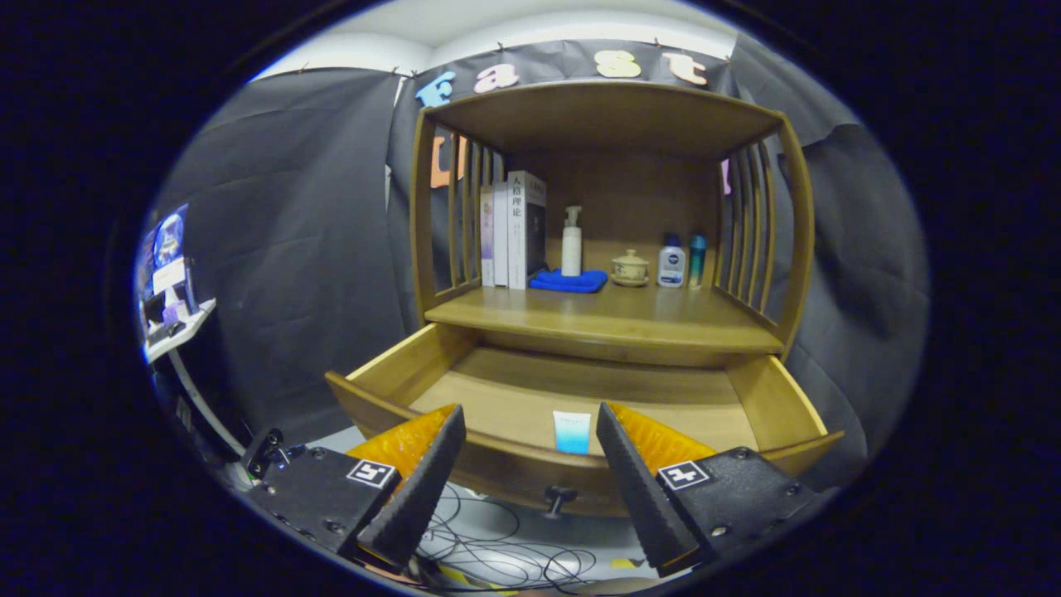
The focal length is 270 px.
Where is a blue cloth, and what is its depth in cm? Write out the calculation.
Position in the image: (587, 283)
Opposite edges: (530, 280), (605, 282)
Size in the image = sqrt((605 - 530)^2 + (282 - 280)^2) = 75 px
Actual size: about 15.1 cm
Distance from the camera = focal length * actual size / size in the image = 270 * 15.1 / 75 = 54.4 cm
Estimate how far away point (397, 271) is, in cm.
113.7
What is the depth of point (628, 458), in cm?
8.6
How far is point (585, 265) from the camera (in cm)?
64.0
